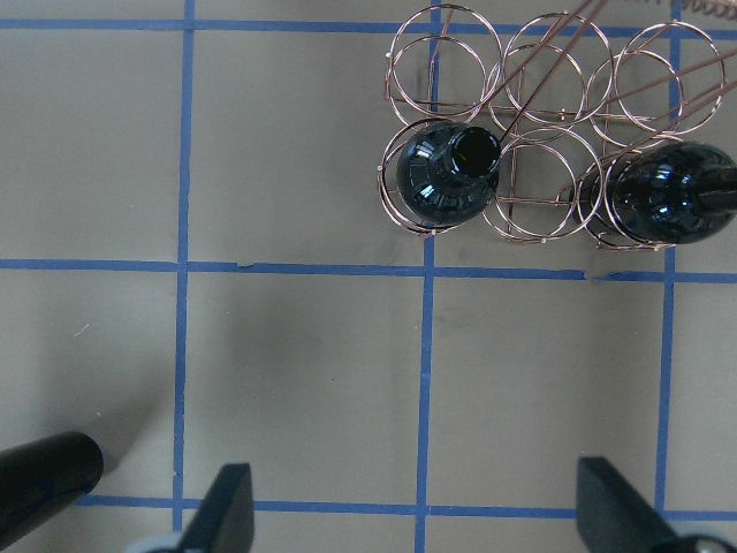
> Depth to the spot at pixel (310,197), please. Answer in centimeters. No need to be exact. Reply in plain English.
Estimated at 53 cm.
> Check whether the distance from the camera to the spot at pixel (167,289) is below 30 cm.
nope
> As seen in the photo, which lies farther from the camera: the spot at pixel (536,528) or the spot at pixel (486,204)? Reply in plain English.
The spot at pixel (536,528) is farther.
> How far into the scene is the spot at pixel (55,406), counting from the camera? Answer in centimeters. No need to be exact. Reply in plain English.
53 cm from the camera.
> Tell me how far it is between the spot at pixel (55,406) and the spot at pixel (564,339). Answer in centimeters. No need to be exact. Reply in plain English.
51 cm
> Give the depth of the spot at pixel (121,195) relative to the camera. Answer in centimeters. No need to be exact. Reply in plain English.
Its depth is about 53 cm.
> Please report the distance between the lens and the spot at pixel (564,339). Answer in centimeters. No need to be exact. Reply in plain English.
Somewhere near 53 cm.
